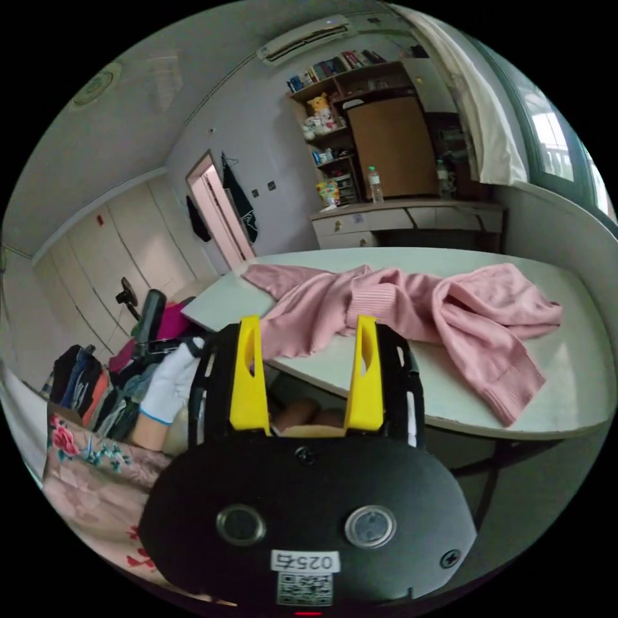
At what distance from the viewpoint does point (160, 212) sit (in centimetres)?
220.1

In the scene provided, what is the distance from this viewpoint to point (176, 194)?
2.316 metres

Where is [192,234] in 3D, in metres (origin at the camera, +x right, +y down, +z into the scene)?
(-2.181, -1.507, 2.775)

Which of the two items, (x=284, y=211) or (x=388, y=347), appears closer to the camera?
(x=388, y=347)

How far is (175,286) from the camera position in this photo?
2.699 metres

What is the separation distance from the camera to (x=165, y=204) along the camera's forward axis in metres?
2.239

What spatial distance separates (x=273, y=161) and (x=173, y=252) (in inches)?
92.25

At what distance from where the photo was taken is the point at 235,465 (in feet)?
0.131

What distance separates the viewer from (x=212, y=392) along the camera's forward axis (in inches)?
2.61

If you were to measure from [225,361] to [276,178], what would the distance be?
86.84 inches

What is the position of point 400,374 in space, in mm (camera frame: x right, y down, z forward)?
(42, 27, 74)

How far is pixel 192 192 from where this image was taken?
2174 millimetres

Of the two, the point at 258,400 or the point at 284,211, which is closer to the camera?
the point at 258,400

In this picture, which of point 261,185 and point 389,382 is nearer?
point 389,382

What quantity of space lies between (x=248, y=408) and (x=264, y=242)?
251.1cm

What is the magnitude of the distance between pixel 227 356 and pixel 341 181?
172.7 centimetres

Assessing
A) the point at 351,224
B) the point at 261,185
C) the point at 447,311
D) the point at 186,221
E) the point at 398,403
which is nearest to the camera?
the point at 398,403

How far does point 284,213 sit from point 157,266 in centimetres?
236.1

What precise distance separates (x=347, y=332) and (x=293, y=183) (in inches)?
76.79

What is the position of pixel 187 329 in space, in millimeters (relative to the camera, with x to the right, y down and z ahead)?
(-569, 69, 732)

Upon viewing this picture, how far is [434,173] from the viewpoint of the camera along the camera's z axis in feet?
2.574

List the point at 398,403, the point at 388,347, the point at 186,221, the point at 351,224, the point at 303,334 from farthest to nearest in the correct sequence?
the point at 186,221
the point at 351,224
the point at 303,334
the point at 388,347
the point at 398,403

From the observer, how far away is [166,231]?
7.781 ft
